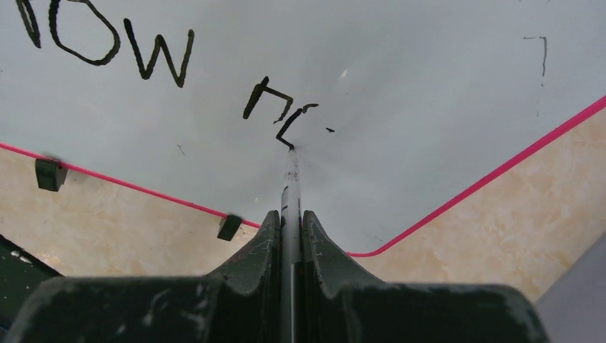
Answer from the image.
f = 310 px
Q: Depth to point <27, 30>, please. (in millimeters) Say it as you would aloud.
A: One hundred fifty-two millimetres
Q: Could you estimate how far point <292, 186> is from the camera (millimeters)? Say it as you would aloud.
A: One hundred fifty-nine millimetres
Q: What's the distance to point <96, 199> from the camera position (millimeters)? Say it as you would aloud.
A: Two hundred seventy-six millimetres
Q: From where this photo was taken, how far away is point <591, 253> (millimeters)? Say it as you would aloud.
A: Three hundred eighty-eight millimetres
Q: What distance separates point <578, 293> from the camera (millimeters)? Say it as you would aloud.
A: Three hundred ninety-four millimetres
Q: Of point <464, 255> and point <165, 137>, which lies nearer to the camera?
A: Point <165, 137>
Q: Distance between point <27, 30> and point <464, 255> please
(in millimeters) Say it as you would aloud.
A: Four hundred sixteen millimetres
